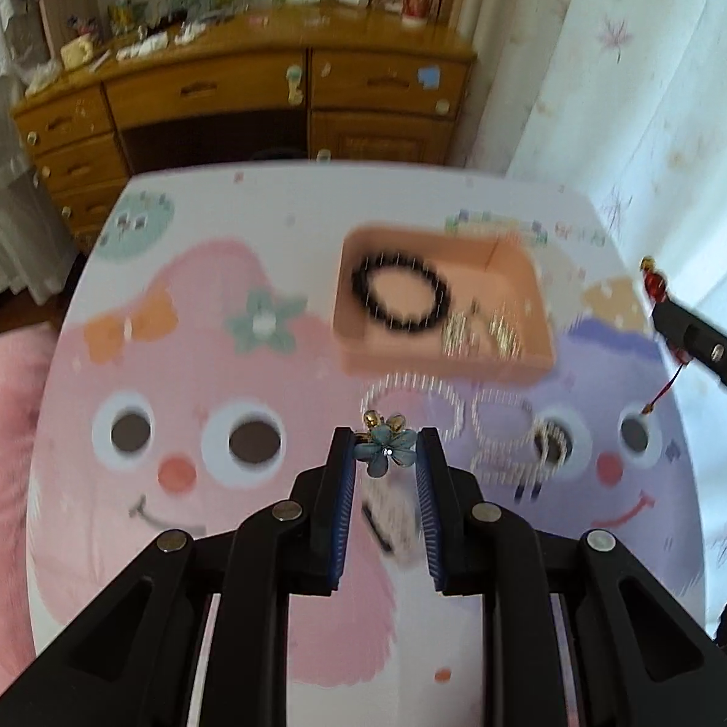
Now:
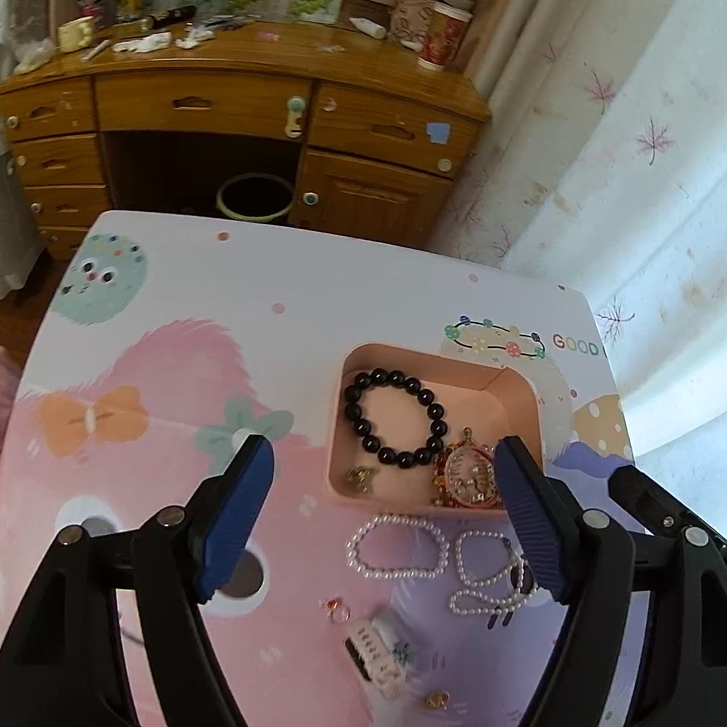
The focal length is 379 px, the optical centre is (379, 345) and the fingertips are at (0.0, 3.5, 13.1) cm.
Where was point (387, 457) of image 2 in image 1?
[396, 324]
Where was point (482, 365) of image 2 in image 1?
[480, 241]
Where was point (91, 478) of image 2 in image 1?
[126, 376]
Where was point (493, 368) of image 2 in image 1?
[487, 239]
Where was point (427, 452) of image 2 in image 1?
[434, 318]
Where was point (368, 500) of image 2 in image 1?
[379, 359]
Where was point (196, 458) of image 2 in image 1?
[221, 342]
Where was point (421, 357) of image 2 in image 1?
[420, 237]
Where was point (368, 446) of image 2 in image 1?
[376, 316]
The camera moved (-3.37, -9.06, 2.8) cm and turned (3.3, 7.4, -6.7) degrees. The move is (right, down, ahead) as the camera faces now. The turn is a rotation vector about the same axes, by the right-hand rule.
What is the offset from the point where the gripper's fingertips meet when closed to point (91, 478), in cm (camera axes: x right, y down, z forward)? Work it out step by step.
Match in image 1: (126, 376)
Lens distortion: too large to triangulate
Depth ≈ 22.1 cm
Right of the camera ≈ -22.8 cm
Down from the camera ≈ 10.5 cm
Offset = (right, down, depth) - fingertips = (-22.8, 10.5, 22.1) - (0.0, 3.5, 13.1) = (-22.8, 7.0, 9.0) cm
Between the fingers? no
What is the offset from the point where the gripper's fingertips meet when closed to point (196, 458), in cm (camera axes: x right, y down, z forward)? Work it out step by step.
Match in image 1: (221, 342)
Lens distortion: too large to triangulate
Depth ≈ 25.9 cm
Right of the camera ≈ -14.2 cm
Down from the camera ≈ 8.7 cm
Offset = (right, down, depth) - fingertips = (-14.2, 8.7, 25.9) - (0.0, 3.5, 13.1) = (-14.2, 5.2, 12.8) cm
Between the fingers? no
